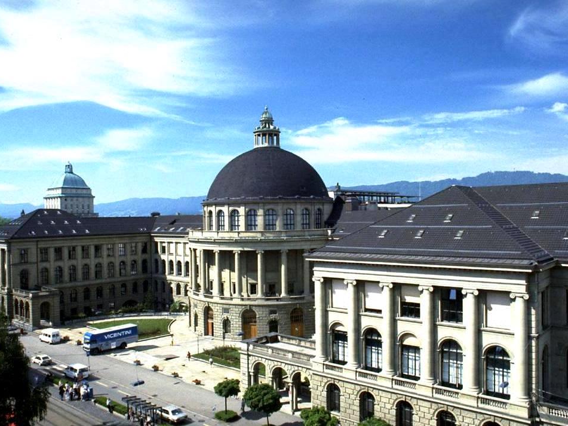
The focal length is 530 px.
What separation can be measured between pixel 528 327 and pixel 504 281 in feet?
11.8

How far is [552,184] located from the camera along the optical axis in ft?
155

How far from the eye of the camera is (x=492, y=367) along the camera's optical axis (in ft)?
133

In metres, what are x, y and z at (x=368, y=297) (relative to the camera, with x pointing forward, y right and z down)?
(46.95, 7.47, 7.53)

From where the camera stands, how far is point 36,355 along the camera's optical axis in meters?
69.8

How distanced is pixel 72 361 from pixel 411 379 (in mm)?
47001

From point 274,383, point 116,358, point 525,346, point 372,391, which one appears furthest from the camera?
point 116,358

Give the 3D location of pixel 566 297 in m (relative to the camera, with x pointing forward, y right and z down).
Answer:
(41.66, 22.03, 6.62)

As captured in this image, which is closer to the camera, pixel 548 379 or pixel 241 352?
pixel 548 379

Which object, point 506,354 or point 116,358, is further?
point 116,358

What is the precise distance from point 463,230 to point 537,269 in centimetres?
721

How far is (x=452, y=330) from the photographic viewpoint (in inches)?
1645

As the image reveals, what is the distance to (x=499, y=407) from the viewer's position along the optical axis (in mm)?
38968

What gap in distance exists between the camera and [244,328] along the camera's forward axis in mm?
79811

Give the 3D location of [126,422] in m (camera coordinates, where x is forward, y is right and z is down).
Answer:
(48.80, -14.72, 19.52)

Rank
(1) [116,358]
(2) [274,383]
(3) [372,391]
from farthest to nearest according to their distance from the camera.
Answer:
(1) [116,358] > (2) [274,383] > (3) [372,391]

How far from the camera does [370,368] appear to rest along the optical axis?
4689 centimetres

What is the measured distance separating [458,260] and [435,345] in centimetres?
727

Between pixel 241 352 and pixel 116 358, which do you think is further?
pixel 116 358

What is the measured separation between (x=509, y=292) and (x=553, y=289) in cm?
562

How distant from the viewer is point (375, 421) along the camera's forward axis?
126 ft

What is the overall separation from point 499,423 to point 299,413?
18.9m

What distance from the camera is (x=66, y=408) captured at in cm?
5244
